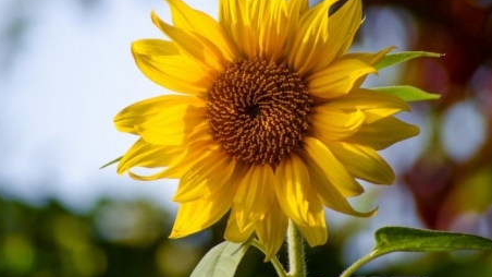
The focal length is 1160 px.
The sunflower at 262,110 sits 56.1 cm from the camera.
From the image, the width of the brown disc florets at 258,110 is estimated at 4.9 cm.
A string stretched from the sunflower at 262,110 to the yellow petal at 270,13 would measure 4.7 cm.
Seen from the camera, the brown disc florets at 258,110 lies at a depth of 56.5 cm.
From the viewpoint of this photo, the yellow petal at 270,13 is 55.2 cm away.
